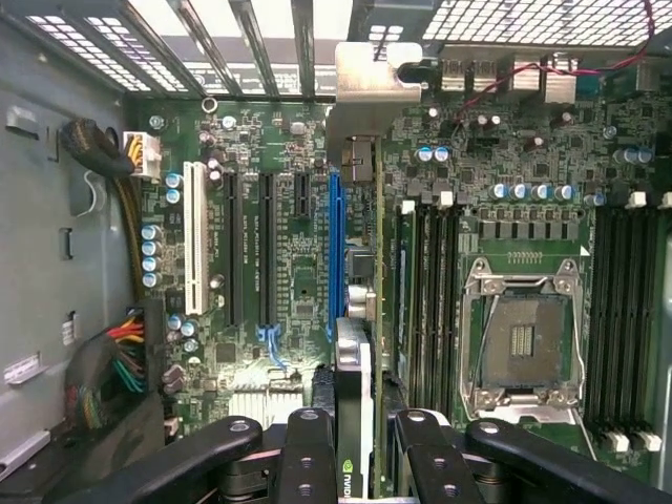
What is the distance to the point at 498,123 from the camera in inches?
9.23

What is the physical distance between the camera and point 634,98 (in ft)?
0.779

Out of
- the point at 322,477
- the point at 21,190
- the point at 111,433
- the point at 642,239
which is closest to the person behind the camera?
the point at 322,477

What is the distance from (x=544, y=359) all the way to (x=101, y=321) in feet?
0.846

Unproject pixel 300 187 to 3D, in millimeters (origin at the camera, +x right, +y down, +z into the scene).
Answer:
(-19, -40, 236)

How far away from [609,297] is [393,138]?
16.7 cm

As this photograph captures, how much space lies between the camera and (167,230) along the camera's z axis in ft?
0.794

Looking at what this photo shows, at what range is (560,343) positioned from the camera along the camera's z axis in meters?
0.256

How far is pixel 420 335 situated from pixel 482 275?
52 millimetres

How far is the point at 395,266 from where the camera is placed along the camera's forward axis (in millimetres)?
249

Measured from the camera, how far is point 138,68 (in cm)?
19.2

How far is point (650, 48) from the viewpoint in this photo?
21.0 centimetres

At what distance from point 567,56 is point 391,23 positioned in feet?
0.415

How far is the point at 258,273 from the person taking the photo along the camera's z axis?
24.6 centimetres

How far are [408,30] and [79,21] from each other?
4.68 inches

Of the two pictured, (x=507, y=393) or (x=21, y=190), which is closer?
(x=21, y=190)

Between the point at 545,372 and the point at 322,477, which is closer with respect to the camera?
the point at 322,477

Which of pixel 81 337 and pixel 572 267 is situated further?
pixel 572 267

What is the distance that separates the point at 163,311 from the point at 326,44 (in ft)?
0.558

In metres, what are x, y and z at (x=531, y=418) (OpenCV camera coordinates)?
(0.122, 0.101, 0.255)

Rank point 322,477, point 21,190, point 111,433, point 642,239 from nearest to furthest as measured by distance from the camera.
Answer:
point 322,477 → point 21,190 → point 111,433 → point 642,239

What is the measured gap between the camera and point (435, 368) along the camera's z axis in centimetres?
25.4

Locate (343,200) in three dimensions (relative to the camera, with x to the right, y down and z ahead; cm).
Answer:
(0.5, -3.3, 23.9)
